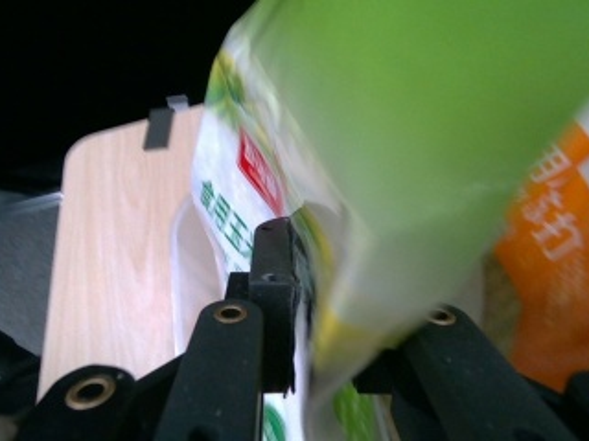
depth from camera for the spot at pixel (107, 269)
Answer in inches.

10.9 inches.

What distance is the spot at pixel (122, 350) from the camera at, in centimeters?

About 24.7 centimeters.

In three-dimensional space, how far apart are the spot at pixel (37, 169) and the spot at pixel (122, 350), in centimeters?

Roughly 98.0 centimeters in a straight line.

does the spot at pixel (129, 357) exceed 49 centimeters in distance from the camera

no

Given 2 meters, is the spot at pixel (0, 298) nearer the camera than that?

yes

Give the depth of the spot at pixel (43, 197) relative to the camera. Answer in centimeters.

I'd estimate 114.0 centimeters.

